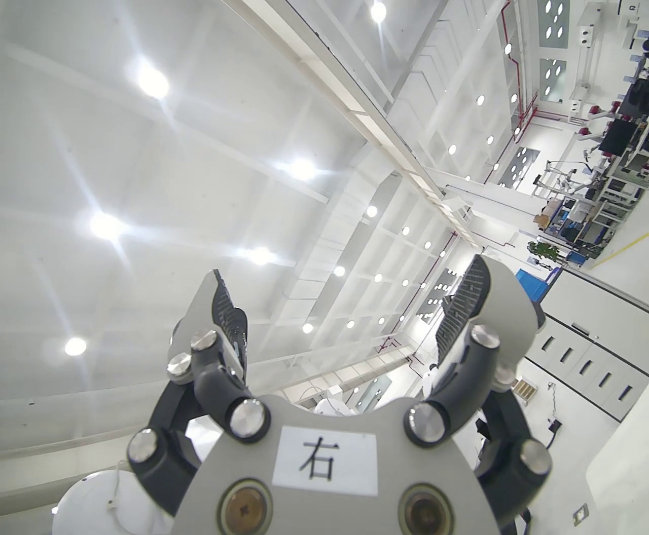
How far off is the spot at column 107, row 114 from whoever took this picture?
2.43 metres
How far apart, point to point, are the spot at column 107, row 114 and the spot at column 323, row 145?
2.89 metres
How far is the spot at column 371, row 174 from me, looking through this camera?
4.52 metres
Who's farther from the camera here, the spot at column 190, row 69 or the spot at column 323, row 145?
the spot at column 323, row 145
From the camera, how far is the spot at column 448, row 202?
5.45 metres
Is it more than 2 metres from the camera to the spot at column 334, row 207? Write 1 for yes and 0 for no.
1
